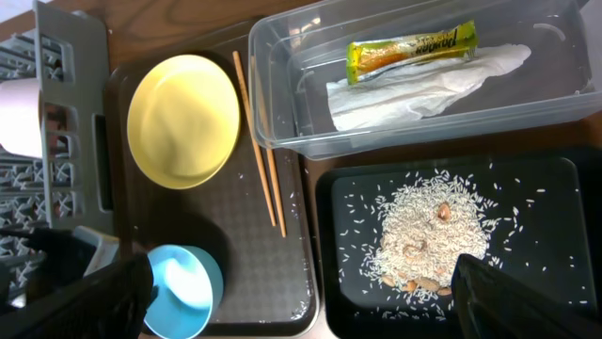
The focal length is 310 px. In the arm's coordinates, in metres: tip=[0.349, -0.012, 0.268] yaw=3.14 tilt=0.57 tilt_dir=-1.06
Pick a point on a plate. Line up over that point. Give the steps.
Plate: pixel (184, 113)
Where the gripper would land: (370, 212)
Gap right in the image ~ -0.258 m
Gap up in the image ~ 0.134 m
Image right, in the arm's axes = (cos(yaw), sin(yaw)) = (cos(3.14), sin(3.14)) = (-1.000, 0.002)
Image up, in the arm's axes = (-sin(yaw), cos(yaw)) = (-0.002, -1.000)
Move = gap right * image right + gap up * image up = -0.258 * (-1.000, 0.002) + 0.134 * (-0.002, -1.000) = (0.258, -0.135) m
New position = tip + move = (0.349, -0.012) + (0.258, -0.135) = (0.607, -0.147) m
Length of the move = sqrt(0.258**2 + (-0.135)**2) = 0.291 m
Lined up to begin with (within 0.02 m)? 0.291 >= 0.02, so no
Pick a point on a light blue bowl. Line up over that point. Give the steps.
Light blue bowl: pixel (176, 320)
Where the gripper would land: (370, 212)
Gap right in the image ~ -0.254 m
Gap up in the image ~ -0.151 m
Image right, in the arm's axes = (cos(yaw), sin(yaw)) = (cos(3.14), sin(3.14)) = (-1.000, 0.002)
Image up, in the arm's axes = (-sin(yaw), cos(yaw)) = (-0.002, -1.000)
Move = gap right * image right + gap up * image up = -0.254 * (-1.000, 0.002) + (-0.151) * (-0.002, -1.000) = (0.254, 0.150) m
New position = tip + move = (0.349, -0.012) + (0.254, 0.150) = (0.603, 0.138) m
Length of the move = sqrt(0.254**2 + 0.150**2) = 0.295 m
Lined up to begin with (within 0.02 m)? 0.295 >= 0.02, so no
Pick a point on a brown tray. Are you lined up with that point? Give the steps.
Brown tray: pixel (212, 217)
Where the gripper would land: (370, 212)
Gap right in the image ~ -0.213 m
Gap up in the image ~ -0.013 m
Image right, in the arm's axes = (cos(yaw), sin(yaw)) = (cos(3.14), sin(3.14)) = (-1.000, 0.002)
Image up, in the arm's axes = (-sin(yaw), cos(yaw)) = (-0.002, -1.000)
Move = gap right * image right + gap up * image up = -0.213 * (-1.000, 0.002) + (-0.013) * (-0.002, -1.000) = (0.213, 0.013) m
New position = tip + move = (0.349, -0.012) + (0.213, 0.013) = (0.562, 0.001) m
Length of the move = sqrt(0.213**2 + 0.013**2) = 0.213 m
Lined up (within 0.02 m)? 0.213 >= 0.02, so no
